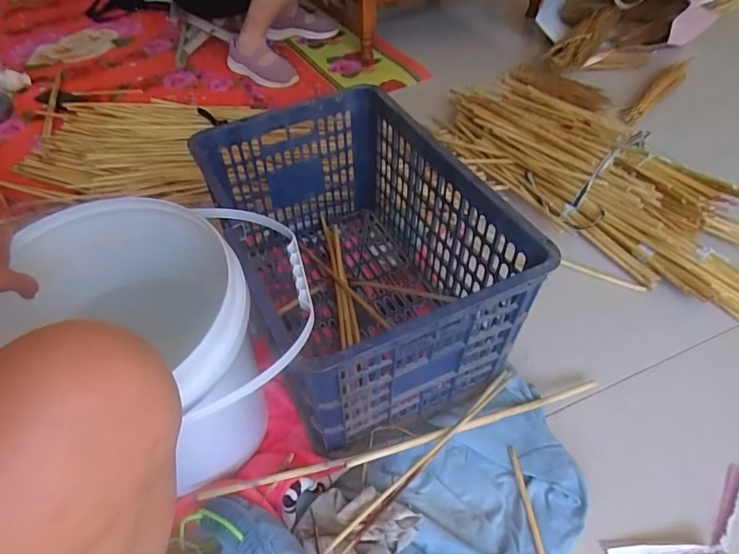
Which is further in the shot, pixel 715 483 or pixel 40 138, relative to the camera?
pixel 40 138

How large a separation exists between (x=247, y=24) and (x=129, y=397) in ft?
4.666

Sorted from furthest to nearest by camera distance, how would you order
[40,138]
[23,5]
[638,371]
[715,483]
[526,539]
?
[23,5] → [40,138] → [638,371] → [715,483] → [526,539]

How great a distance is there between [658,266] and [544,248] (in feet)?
1.570

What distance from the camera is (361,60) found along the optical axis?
4.962ft

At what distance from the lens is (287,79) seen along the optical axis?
1.412 metres

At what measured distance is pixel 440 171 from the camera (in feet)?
2.383

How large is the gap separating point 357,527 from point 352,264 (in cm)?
50.4

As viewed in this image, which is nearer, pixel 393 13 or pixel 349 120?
pixel 349 120

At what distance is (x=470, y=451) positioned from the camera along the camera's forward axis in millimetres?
694

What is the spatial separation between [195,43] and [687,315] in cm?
153.5

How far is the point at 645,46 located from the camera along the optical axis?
1466 millimetres

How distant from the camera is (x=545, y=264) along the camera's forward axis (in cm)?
54.5

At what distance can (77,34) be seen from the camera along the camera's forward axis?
5.431ft

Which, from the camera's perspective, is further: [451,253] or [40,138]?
[40,138]

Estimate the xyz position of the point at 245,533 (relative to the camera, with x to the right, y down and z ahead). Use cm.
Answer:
(-14.7, 30.5, 52.8)

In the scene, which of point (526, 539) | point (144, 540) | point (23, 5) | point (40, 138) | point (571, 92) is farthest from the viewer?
point (23, 5)

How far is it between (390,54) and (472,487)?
1.340 m

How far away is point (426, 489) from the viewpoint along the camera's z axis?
0.650 m

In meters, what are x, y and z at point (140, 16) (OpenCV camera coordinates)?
(-0.881, -0.995, 1.805)

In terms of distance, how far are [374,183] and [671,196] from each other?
21.91 inches

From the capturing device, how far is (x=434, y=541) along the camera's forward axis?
604mm

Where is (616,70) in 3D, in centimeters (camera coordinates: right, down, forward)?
(71.4, -59.7, 146.9)
